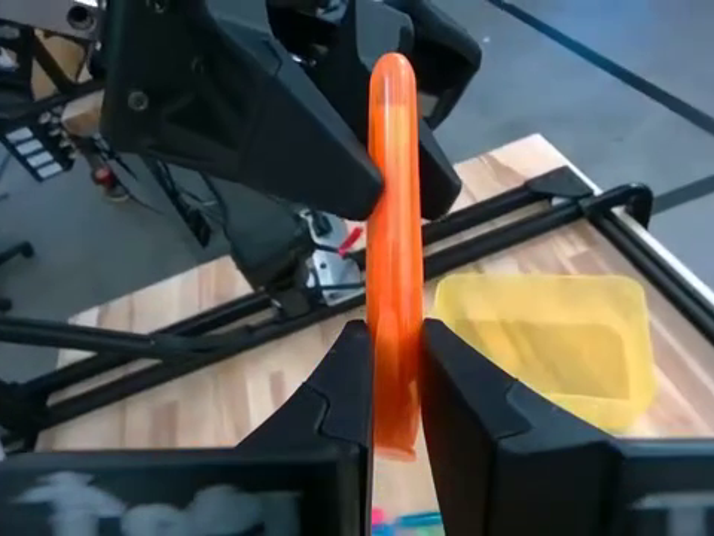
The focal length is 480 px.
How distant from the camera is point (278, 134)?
11.0 cm

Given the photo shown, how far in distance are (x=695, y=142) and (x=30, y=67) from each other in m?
2.181

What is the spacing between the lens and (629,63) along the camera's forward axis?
2252mm

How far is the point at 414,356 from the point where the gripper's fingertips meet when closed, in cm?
0.7

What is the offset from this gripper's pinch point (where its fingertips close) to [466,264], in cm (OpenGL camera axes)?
(12.2, 2.2, -47.8)

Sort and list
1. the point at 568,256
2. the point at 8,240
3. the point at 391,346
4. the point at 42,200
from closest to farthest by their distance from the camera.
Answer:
the point at 391,346 < the point at 568,256 < the point at 8,240 < the point at 42,200

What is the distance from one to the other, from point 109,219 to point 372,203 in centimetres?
272.7

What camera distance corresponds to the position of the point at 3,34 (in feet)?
0.396

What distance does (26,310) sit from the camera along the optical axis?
2167 mm

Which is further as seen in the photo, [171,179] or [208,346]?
[171,179]

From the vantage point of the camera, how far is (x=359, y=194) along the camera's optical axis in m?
0.103

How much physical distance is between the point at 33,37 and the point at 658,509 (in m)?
0.162

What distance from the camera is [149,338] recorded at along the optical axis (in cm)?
55.0

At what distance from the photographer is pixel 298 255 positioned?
0.523 m

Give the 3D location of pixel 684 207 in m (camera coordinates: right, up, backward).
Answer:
(1.091, 0.200, -1.595)

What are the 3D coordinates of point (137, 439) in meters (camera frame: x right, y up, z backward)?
(-0.250, -0.196, -0.549)

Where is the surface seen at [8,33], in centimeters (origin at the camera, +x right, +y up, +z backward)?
(-8.9, 6.0, -12.2)

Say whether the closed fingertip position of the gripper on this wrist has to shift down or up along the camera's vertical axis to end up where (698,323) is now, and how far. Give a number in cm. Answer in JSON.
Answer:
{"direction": "down", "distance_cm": 3.5}

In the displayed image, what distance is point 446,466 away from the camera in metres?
0.086

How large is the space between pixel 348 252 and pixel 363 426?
555 mm

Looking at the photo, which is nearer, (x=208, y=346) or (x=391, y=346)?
(x=391, y=346)

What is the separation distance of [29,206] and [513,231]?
3.153m

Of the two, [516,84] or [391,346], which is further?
[516,84]

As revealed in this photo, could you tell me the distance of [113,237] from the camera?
2.371 metres

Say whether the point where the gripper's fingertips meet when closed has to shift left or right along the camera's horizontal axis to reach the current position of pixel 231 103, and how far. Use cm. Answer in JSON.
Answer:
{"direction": "left", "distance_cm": 4.1}

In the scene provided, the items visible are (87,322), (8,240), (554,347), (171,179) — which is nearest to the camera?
(554,347)

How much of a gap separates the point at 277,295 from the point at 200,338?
0.111 meters
